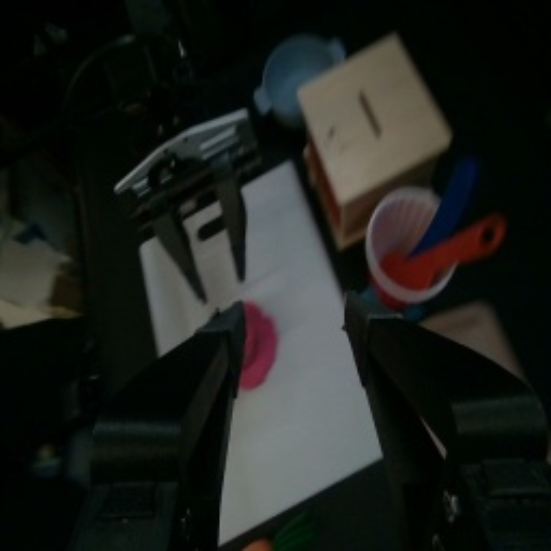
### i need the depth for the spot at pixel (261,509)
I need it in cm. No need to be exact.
It's roughly 42 centimeters from the lens.

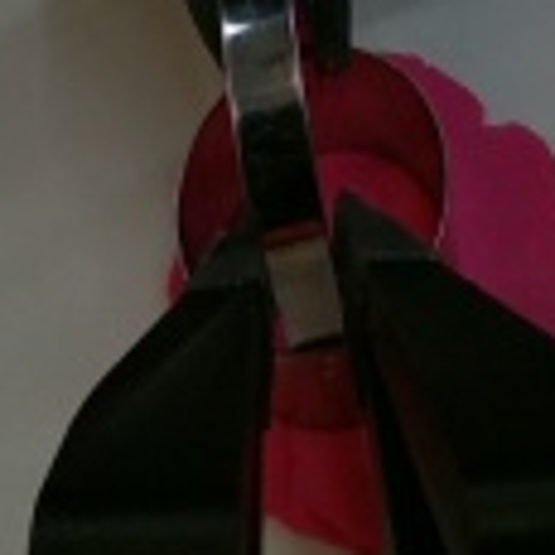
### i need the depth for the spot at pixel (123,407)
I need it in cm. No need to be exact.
It's roughly 9 centimeters from the lens.

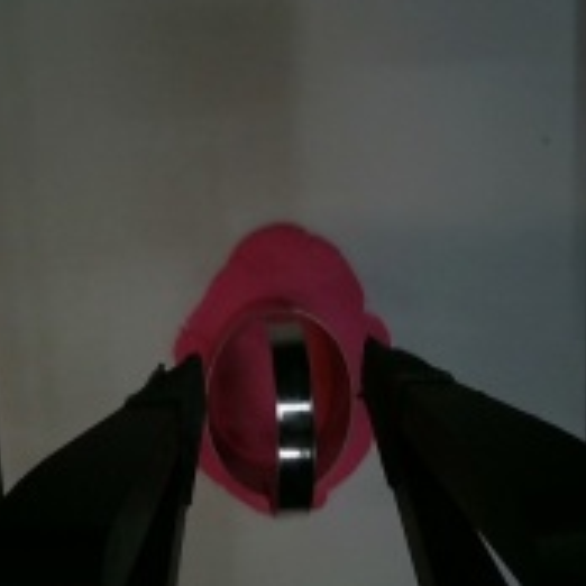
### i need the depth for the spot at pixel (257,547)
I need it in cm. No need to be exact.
It's roughly 25 centimeters from the lens.

